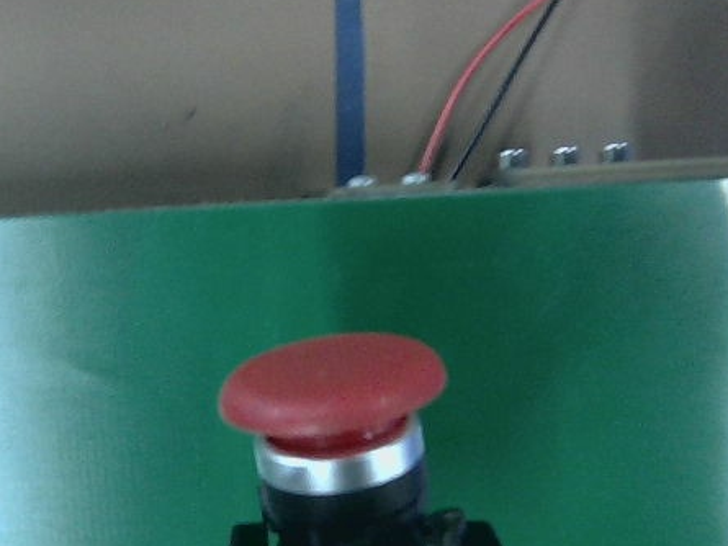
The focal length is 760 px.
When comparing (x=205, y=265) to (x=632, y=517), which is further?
(x=632, y=517)

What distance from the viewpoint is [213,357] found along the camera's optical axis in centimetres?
20.1

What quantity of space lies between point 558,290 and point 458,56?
0.334ft

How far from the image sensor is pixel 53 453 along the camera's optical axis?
0.651 ft

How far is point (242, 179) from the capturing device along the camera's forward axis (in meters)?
0.27

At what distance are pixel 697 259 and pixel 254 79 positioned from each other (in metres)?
0.15

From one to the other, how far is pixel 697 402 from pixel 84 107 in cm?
21.3

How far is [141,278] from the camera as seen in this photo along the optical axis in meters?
0.20

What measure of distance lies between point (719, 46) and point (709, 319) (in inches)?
4.63

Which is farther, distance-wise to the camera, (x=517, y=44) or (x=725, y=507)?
(x=517, y=44)

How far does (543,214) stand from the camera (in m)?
0.21

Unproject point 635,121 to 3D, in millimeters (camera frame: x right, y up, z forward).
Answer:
(96, 54, 280)

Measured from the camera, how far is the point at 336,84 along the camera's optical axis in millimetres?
265

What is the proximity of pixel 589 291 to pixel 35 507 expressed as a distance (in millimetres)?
161

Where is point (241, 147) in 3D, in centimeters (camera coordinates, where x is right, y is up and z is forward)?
(-4.3, 4.4, 26.4)

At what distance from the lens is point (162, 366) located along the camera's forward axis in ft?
0.66

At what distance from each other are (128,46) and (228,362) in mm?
122

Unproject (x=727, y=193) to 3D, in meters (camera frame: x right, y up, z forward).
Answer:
(0.096, 0.021, 0.211)

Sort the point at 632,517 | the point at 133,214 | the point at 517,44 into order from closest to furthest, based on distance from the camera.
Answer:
the point at 133,214
the point at 632,517
the point at 517,44

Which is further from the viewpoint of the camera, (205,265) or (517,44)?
(517,44)

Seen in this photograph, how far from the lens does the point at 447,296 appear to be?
20.6 centimetres

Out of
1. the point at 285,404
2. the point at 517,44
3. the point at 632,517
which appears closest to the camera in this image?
the point at 285,404

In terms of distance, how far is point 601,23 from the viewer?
27.5 centimetres
